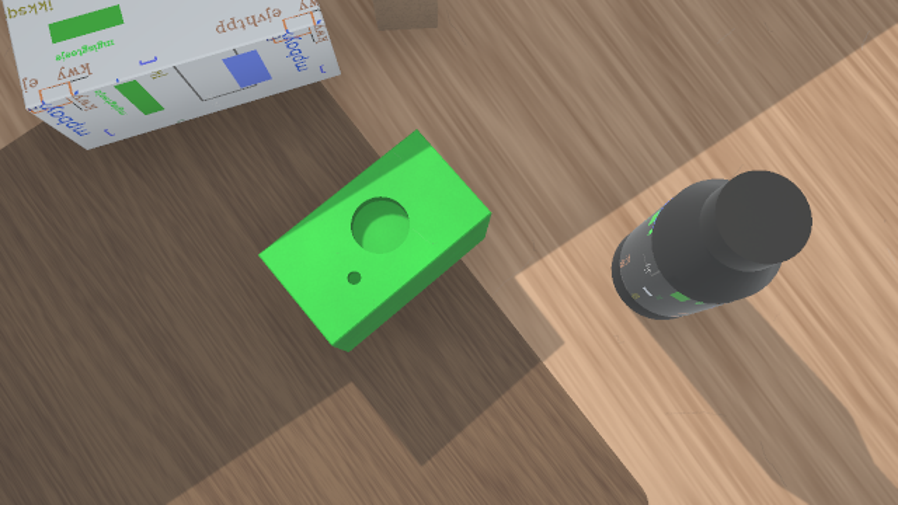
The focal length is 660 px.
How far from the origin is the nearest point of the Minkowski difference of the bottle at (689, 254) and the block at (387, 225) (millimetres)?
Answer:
59
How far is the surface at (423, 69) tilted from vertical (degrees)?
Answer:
90
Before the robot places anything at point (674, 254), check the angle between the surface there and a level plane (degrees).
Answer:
66
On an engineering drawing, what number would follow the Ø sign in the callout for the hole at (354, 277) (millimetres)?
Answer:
5
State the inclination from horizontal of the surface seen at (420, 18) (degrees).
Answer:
90
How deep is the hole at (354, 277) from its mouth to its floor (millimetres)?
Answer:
4
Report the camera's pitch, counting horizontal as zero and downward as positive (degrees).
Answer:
79
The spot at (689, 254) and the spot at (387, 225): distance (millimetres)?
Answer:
114
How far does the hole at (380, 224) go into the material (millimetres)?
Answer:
6
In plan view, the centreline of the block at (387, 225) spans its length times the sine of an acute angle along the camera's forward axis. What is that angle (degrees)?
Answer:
40
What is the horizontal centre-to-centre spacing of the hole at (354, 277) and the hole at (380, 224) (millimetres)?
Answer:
23
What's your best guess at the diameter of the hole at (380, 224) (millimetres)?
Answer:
23
